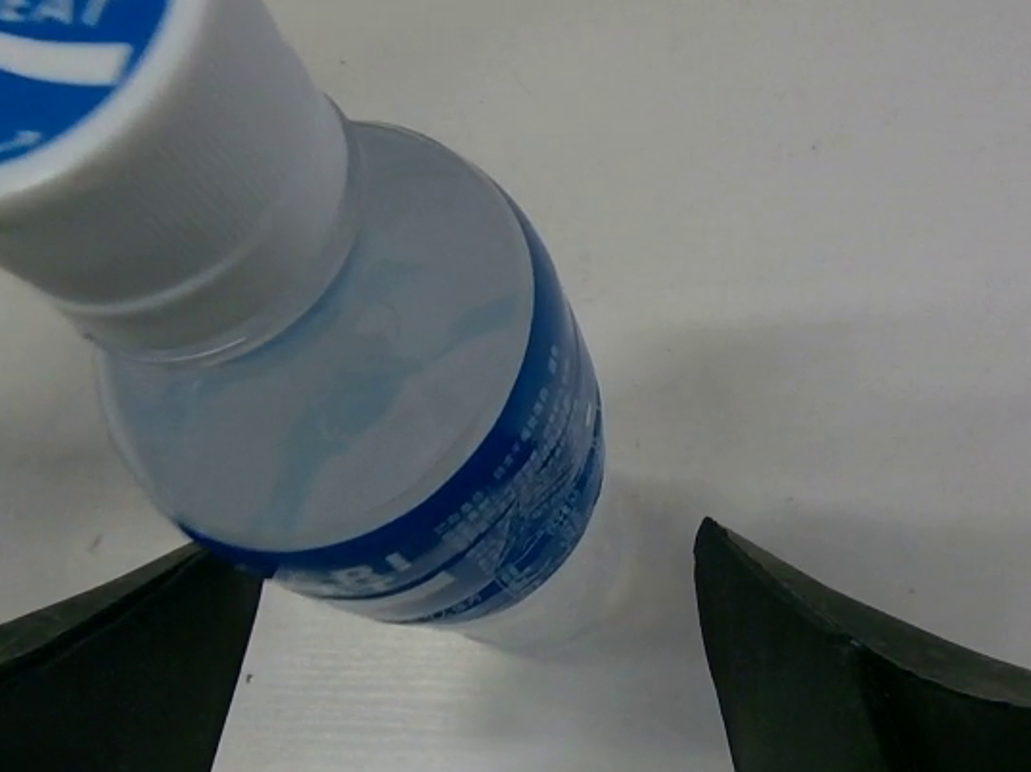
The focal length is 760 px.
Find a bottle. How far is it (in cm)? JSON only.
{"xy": [347, 387], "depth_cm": 8.0}
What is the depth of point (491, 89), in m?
0.301
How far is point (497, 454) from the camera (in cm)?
9.1
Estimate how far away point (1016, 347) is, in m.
0.231
